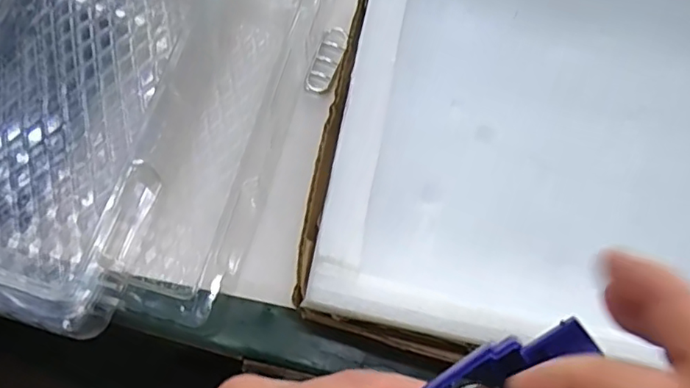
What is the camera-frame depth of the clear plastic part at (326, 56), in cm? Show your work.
Opposite edges: (339, 27), (314, 93)
Physical size across the line of sight: about 5.1 cm
Size in the image = sqrt((339 - 314)^2 + (93 - 27)^2) = 71 px
Focal length: about 580 px
Depth = focal length * physical size / size in the image = 580 * 5.1 / 71 = 41.7 cm
